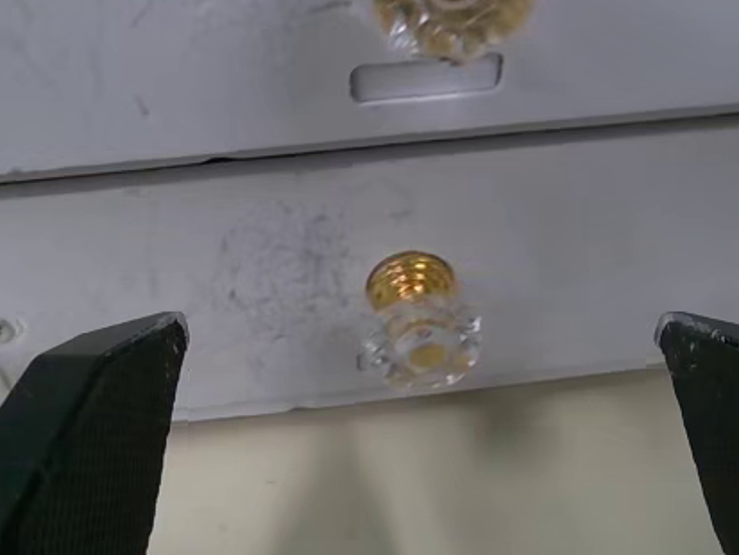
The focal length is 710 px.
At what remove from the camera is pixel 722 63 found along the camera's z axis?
0.309ft

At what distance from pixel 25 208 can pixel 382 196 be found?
2.06 inches

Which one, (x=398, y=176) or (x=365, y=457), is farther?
(x=365, y=457)

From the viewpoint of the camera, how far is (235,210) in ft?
0.348

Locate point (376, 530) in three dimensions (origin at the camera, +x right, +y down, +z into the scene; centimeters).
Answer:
(0.1, 4.4, 12.2)

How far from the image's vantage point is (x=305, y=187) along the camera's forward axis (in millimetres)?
104

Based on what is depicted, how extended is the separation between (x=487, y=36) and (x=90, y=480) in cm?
6.4

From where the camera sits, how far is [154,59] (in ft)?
0.287

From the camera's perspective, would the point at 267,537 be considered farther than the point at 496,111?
Yes

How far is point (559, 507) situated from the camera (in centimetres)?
12.4

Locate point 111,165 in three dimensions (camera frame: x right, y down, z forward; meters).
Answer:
(-0.036, -0.016, 0.097)

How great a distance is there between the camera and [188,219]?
10.6 cm

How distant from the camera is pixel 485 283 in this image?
0.122 metres

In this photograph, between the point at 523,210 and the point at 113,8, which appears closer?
the point at 113,8

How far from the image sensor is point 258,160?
4.05 inches

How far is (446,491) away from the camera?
128 millimetres

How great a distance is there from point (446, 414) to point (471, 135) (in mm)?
62

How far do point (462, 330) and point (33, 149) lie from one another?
69mm

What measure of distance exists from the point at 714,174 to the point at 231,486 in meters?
0.099

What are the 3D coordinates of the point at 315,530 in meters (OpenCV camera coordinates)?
(-0.009, 0.044, 0.123)

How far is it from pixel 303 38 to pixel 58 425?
0.174 ft
